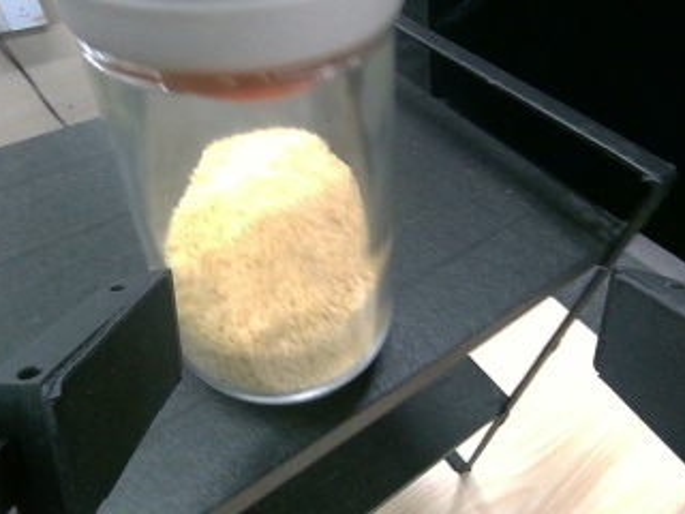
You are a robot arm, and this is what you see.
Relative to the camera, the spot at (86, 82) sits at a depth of 138.1 centimetres.
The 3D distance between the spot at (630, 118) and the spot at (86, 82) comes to 142.8 centimetres.
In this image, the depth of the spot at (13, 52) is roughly 121.7 centimetres.
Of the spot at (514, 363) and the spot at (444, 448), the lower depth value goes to the spot at (444, 448).
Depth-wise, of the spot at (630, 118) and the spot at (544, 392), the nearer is the spot at (544, 392).
